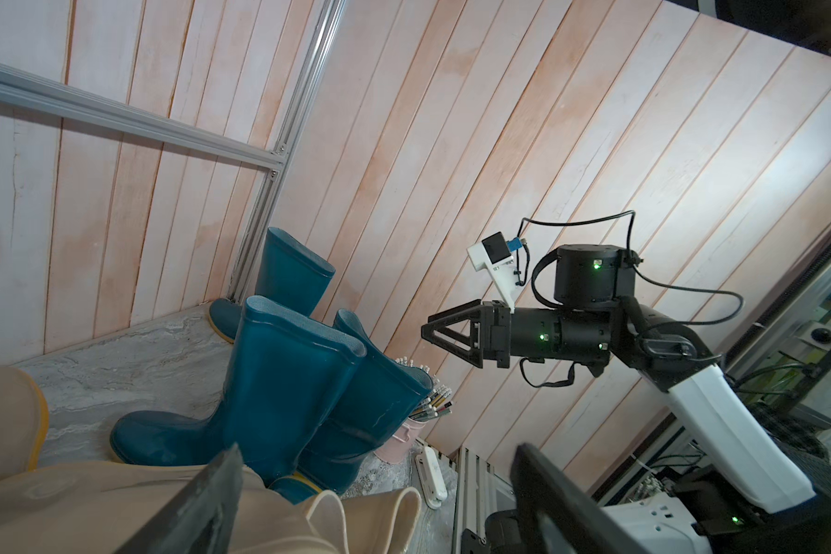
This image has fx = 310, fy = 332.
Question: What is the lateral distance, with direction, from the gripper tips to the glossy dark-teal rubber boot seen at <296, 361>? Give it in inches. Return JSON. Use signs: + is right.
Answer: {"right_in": -3.9}

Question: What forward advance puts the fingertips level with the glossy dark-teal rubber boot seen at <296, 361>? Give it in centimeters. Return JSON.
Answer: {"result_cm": 24.3}

